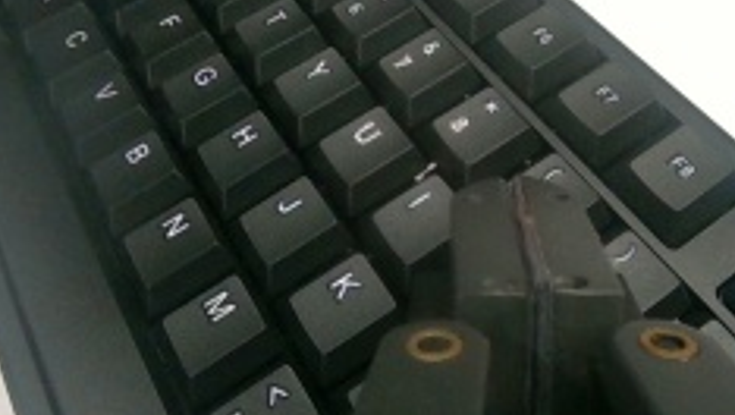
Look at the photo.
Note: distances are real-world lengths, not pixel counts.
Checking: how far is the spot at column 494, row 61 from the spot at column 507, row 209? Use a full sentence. The direct distance between the spot at column 494, row 61 and the spot at column 507, row 209 works out to 53 millimetres.
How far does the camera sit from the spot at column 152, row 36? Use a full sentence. The spot at column 152, row 36 sits 151 millimetres from the camera.
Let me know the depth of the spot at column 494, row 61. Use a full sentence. The z-distance from the camera to the spot at column 494, row 61 is 134 millimetres.
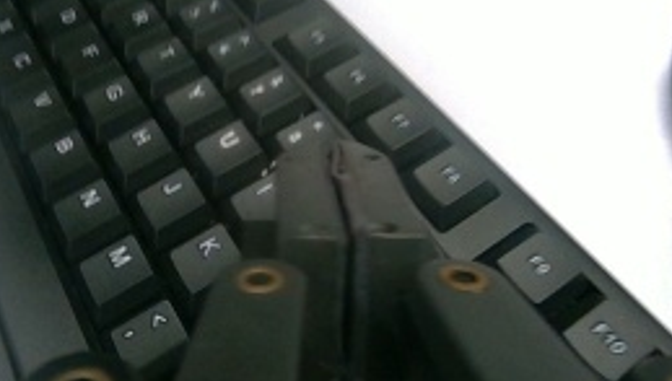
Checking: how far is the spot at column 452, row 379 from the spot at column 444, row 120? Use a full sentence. The direct distance between the spot at column 452, row 379 and the spot at column 444, row 120 works out to 99 millimetres.
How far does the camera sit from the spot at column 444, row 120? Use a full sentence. The spot at column 444, row 120 sits 152 millimetres from the camera.
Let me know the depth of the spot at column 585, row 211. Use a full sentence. The z-distance from the camera to the spot at column 585, row 211 is 164 millimetres.
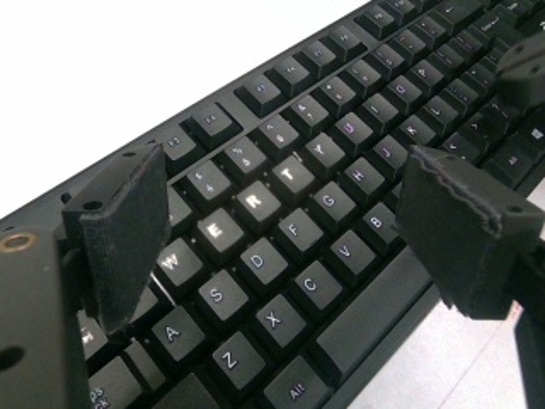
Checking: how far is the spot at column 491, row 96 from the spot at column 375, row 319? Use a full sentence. The direct distance between the spot at column 491, row 96 and the spot at column 375, row 319 works out to 136 millimetres.
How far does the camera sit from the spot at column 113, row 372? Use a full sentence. The spot at column 113, row 372 sits 112 millimetres from the camera.
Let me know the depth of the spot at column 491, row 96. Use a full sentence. The z-distance from the camera to the spot at column 491, row 96 is 192 millimetres.
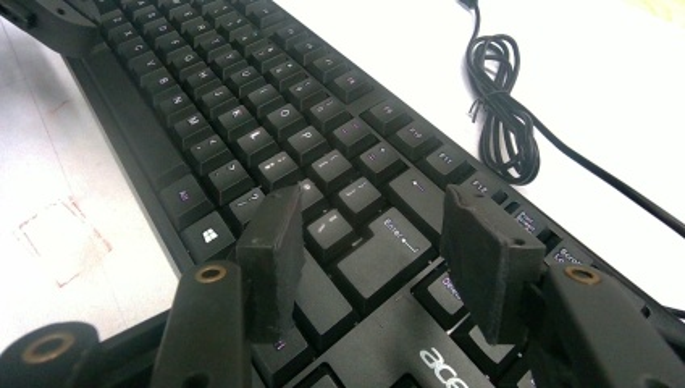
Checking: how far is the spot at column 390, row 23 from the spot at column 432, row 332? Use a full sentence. The direct distance between the spot at column 390, row 23 and the spot at column 432, row 332 works out to 217 millimetres.
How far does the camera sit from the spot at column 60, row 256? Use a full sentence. The spot at column 60, row 256 sits 152 millimetres from the camera.
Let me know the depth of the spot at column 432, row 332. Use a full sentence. The z-distance from the camera to the spot at column 432, row 332 is 118 millimetres.
